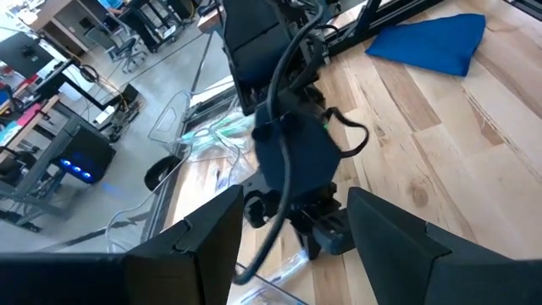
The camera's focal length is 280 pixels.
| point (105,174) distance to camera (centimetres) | 342.0 |
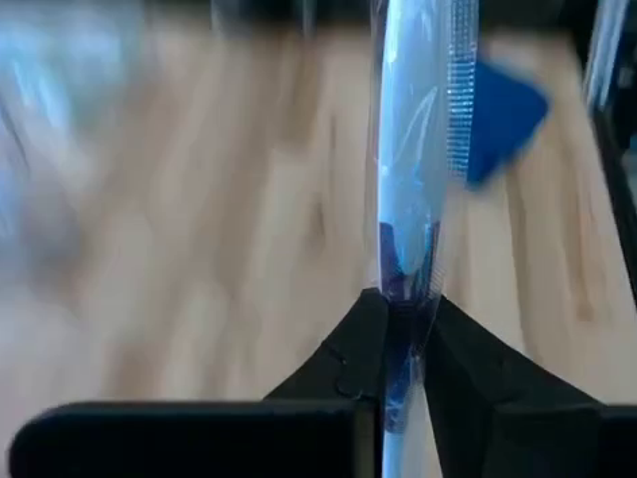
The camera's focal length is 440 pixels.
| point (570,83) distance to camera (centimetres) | 45.7 |
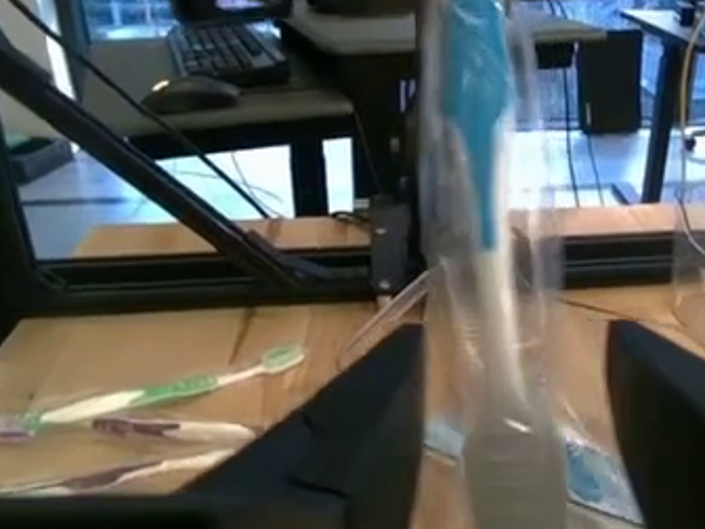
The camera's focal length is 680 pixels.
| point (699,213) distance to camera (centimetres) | 67.8 |
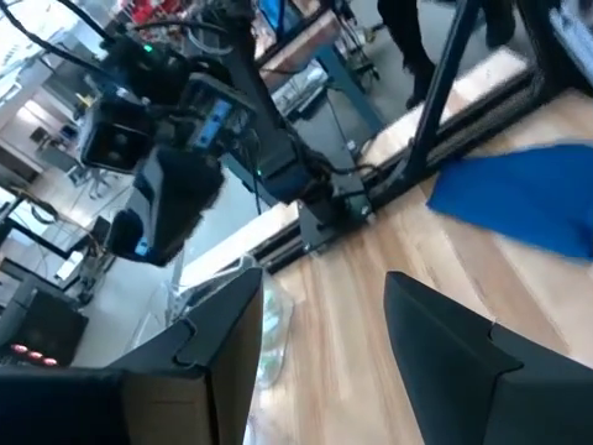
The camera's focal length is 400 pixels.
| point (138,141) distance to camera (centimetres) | 32.1 |
